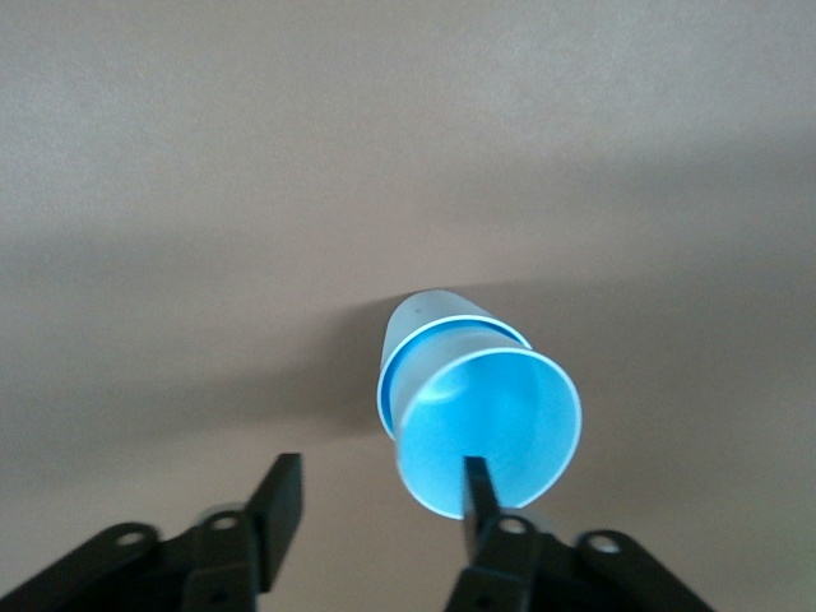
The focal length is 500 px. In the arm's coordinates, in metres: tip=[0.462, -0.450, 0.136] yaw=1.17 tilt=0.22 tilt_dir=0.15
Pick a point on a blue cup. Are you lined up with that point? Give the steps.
Blue cup: at (457, 362)
Where the gripper would land: (366, 350)
Error right in the image ≈ 0.031 m
Error up in the image ≈ 0.037 m (as if seen from straight overhead; perspective puts the point's pixel below the landing spot)
Image right, in the arm's axes = (cos(yaw), sin(yaw)) = (cos(1.17), sin(1.17)) = (0.390, 0.921)
Image up, in the arm's axes = (-sin(yaw), cos(yaw)) = (-0.921, 0.390)
Move = error right × image right + error up × image up = 0.031 × (0.390, 0.921) + 0.037 × (-0.921, 0.390) = (-0.022, 0.043) m
Target = tip + move = (0.462, -0.450) + (-0.022, 0.043) = (0.440, -0.407) m
Length of the move = √((-0.022)² + 0.043²) = 0.048 m
Lined up (within 0.02 m)? 0.048 ≥ 0.02, so no
